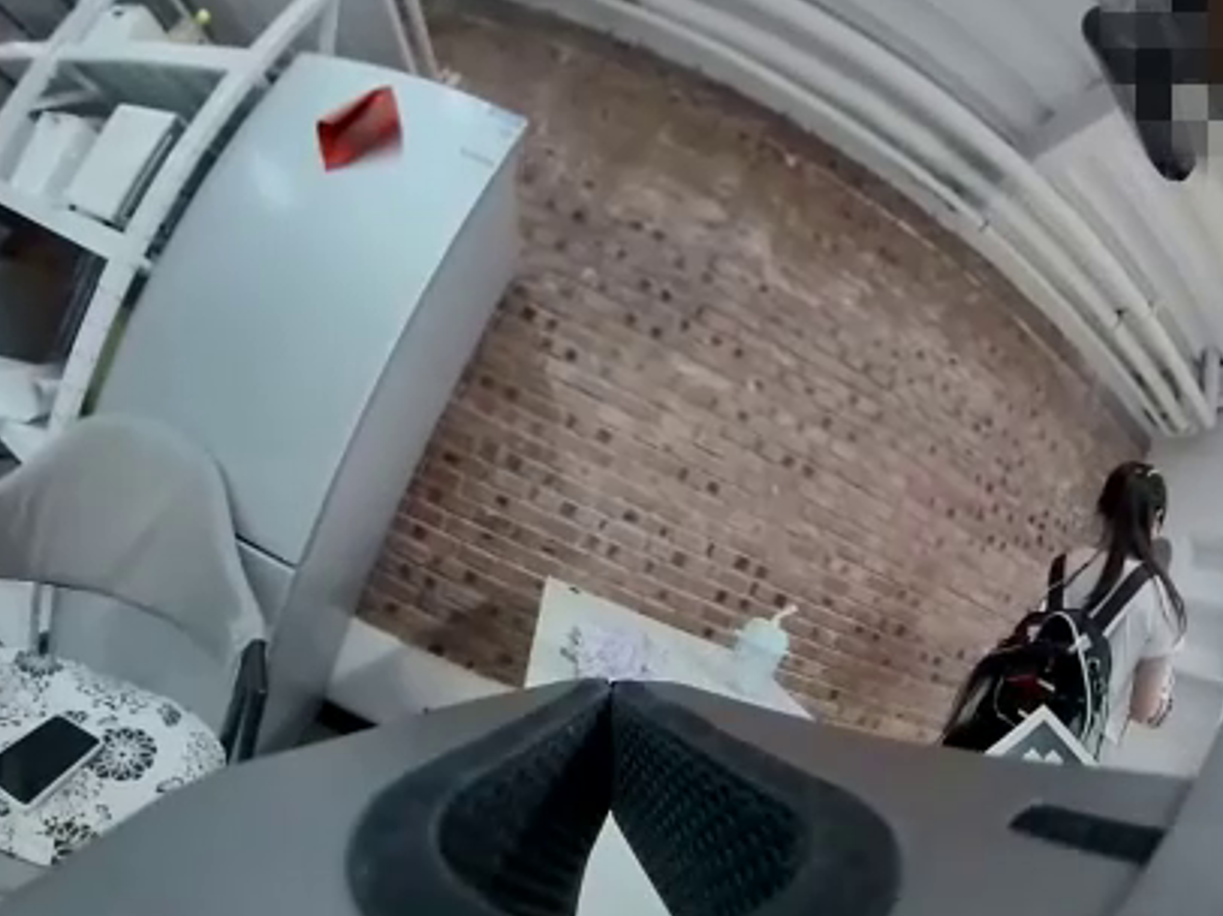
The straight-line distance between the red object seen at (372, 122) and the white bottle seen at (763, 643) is 124.4cm.
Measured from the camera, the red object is 65.4cm away.
